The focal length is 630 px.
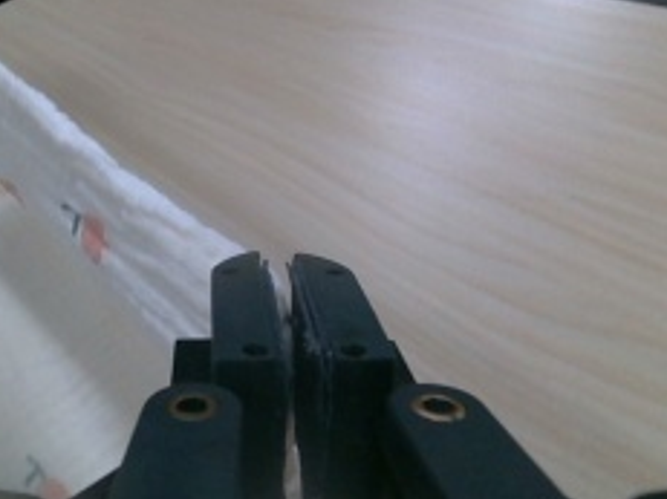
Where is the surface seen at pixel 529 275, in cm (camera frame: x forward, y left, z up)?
(26.6, -7.6, -1.1)

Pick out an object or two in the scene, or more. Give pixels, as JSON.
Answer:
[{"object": "cloth", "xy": [44, 168]}]

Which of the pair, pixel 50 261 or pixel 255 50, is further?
pixel 255 50

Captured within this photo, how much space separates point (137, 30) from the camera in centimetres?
47.1

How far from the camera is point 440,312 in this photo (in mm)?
255

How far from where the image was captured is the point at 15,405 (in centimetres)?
23.2

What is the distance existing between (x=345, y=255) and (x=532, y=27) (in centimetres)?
21.6

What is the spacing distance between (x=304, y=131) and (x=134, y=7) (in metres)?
0.249

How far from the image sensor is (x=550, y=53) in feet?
1.257

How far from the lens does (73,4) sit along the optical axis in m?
0.526

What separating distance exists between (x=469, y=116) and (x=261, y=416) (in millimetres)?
294

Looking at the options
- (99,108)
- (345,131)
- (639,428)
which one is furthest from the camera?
(99,108)

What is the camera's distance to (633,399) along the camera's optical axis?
0.737ft

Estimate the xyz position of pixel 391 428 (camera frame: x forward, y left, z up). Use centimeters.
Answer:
(7.1, -0.6, -2.0)

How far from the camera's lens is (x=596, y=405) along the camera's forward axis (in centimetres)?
22.4

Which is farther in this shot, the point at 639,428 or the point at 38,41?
the point at 38,41

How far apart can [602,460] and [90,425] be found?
0.570ft

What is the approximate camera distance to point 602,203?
0.292 m
